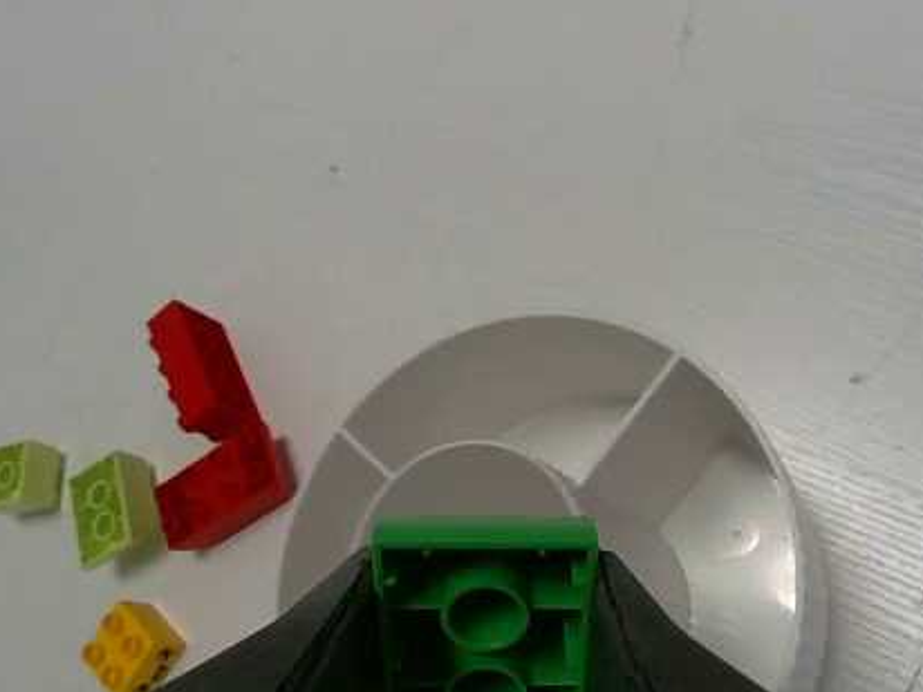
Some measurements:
Prompt: On which side of the small green lego at pixel [115, 511], right or left as the camera sees it, should a brace go so it doesn't tip when the gripper pushes it sideways?
Response: Left

Prompt: Which piece, right or left, would the green brick at pixel [485, 596] land in if the picture were sliced top to bottom at a point between the small green lego at pixel [115, 511] and the green brick at pixel [485, 596]?
Response: Right

Prompt: To centre the white round dish at pixel [639, 444] in the photo, should the white round dish at pixel [639, 444] be slid right or left, as seen from the camera?
Response: Left

